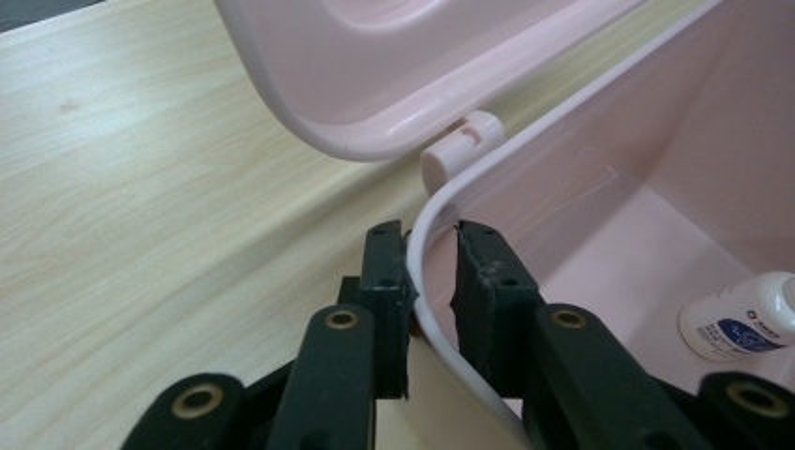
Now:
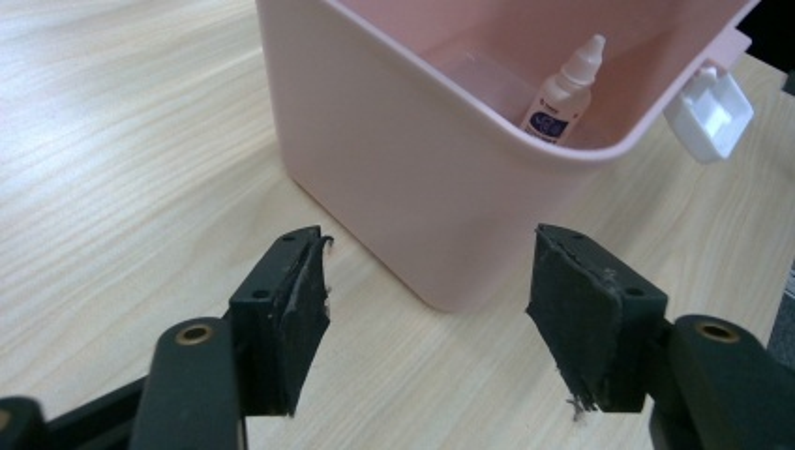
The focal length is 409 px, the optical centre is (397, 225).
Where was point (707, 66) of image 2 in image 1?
out of view
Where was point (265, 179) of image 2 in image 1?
hidden
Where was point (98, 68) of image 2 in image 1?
[157, 200]
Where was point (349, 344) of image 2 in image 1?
out of view
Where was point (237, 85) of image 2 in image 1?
[322, 224]
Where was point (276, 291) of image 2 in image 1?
on the gripper
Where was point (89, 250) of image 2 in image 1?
out of view
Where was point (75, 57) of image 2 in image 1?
[132, 182]
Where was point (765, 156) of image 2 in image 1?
out of view
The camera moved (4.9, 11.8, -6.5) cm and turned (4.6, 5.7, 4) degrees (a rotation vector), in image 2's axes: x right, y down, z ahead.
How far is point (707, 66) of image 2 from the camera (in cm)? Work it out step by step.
Match in image 1: out of view, so can't triangulate
Depth by eye ≈ 14.4 cm
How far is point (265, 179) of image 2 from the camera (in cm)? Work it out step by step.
Match in image 1: hidden, so can't triangulate
Depth by eye ≈ 24.3 cm
